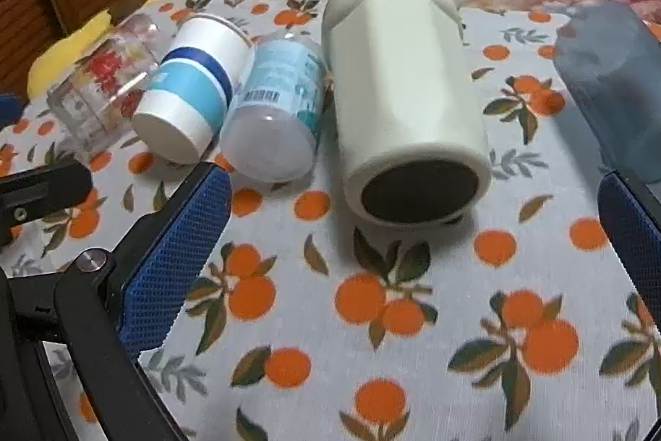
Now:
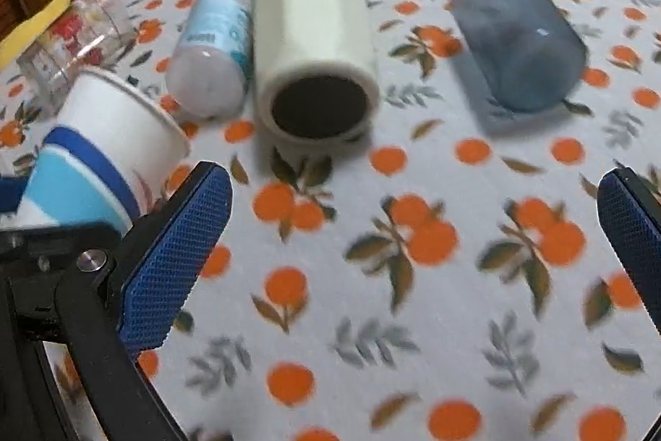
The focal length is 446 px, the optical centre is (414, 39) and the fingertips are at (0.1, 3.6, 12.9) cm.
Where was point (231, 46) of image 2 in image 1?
[298, 105]
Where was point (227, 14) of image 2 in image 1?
[292, 64]
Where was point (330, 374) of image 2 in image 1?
out of view
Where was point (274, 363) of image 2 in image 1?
out of view
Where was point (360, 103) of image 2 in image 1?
[470, 187]
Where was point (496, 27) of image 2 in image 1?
[608, 84]
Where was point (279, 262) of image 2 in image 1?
[371, 372]
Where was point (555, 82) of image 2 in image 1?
out of view
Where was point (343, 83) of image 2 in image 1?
[455, 168]
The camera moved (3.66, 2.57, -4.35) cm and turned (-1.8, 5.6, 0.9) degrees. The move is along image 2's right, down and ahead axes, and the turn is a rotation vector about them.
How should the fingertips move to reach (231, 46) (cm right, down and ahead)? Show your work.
Same point in image 1: (298, 105)
Lens distortion: small
With the camera's turn undone = (298, 105) rotated by (1.8, -5.6, -0.9) degrees = (252, 95)
Shift in y = 95 − 46 = 49 px
Pixels from centre = 95 − 39 = 56 px
Depth = (focal length × move down − pixels from centre × move ahead) ÷ shift = (446 × 2.57 − 56 × (-4.35)) ÷ 49 = (1146.22 − (-243.6)) ÷ 49 = 1389.82 ÷ 49 = 28.4 cm
Right of the camera ≈ -12.5 cm
Down from the camera ≈ 0.5 cm
Offset = (right, down, depth) − fingertips = (-12.5, 0.5, 28.4) − (0.1, 3.6, 12.9) = (-12.6, -3.1, 15.5) cm
Between the fingers? no
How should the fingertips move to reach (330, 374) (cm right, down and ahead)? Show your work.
Same point in image 1: out of view, so can't triangulate
Depth ≈ 14.7 cm
Right of the camera ≈ -3.6 cm
Down from the camera ≈ 14.2 cm
Offset = (right, down, depth) − fingertips = (-3.6, 14.2, 14.7) − (0.1, 3.6, 12.9) = (-3.7, 10.6, 1.8) cm
Between the fingers? no
